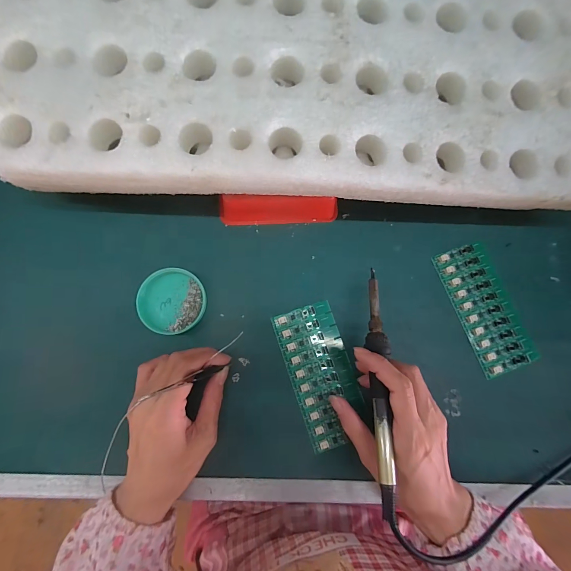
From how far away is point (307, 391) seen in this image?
11.95 inches

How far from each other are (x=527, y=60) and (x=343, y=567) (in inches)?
18.23

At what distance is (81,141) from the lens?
0.236 m

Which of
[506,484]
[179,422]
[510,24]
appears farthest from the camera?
[506,484]

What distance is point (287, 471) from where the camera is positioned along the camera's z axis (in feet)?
0.954

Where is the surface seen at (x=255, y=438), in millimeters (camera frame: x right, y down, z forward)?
(-29, 147, 293)

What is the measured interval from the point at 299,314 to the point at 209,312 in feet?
0.307

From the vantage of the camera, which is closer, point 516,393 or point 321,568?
point 321,568

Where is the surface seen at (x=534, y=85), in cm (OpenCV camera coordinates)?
(21.8, -17.5, 26.6)

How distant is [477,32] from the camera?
26.2 cm

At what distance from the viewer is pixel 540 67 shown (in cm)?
26.8

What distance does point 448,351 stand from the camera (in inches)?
12.69

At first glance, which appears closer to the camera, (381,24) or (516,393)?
(381,24)

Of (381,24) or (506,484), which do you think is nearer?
(381,24)

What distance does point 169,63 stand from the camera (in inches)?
9.45

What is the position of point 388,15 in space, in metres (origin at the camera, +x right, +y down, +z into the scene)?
(0.087, -0.226, 0.256)

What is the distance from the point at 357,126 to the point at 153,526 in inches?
13.88

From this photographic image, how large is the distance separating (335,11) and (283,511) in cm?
51.4

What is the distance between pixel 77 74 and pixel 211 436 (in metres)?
0.310

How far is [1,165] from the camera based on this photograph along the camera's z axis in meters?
0.238

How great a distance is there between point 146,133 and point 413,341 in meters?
0.313

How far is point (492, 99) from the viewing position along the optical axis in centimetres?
26.1

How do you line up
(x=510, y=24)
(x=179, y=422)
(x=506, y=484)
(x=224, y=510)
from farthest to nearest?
(x=224, y=510), (x=506, y=484), (x=510, y=24), (x=179, y=422)
